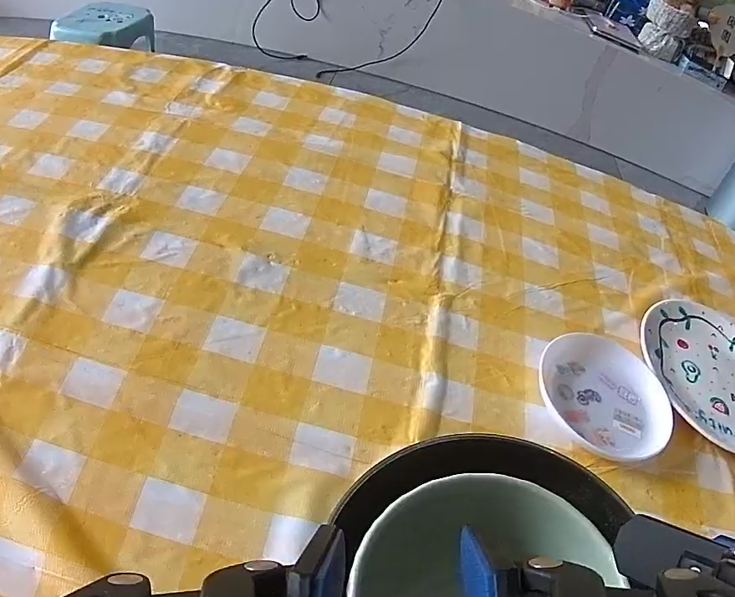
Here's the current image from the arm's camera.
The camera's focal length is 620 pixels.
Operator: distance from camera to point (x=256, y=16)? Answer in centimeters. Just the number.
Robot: 151.6
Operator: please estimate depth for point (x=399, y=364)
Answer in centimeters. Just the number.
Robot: 36.5
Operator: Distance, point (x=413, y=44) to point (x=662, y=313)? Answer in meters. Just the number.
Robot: 1.283
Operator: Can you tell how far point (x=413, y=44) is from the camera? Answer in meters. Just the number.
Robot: 1.535
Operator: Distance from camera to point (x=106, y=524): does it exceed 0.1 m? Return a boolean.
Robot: True
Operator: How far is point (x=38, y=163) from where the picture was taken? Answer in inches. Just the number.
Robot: 16.8
